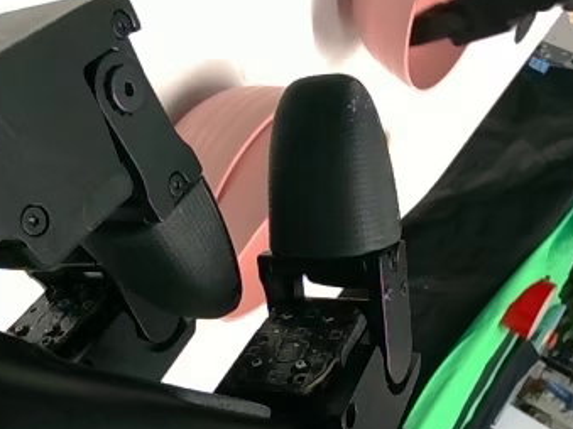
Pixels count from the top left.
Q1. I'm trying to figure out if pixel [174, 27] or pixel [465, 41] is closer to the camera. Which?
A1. pixel [174, 27]

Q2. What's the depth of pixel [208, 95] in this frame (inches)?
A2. 13.2

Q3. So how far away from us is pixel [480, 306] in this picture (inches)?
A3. 34.2

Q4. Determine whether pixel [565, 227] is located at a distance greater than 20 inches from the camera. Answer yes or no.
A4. Yes.

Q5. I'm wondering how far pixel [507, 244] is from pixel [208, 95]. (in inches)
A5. 26.5

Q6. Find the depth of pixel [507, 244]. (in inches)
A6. 35.7

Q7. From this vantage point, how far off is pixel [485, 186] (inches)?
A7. 37.6

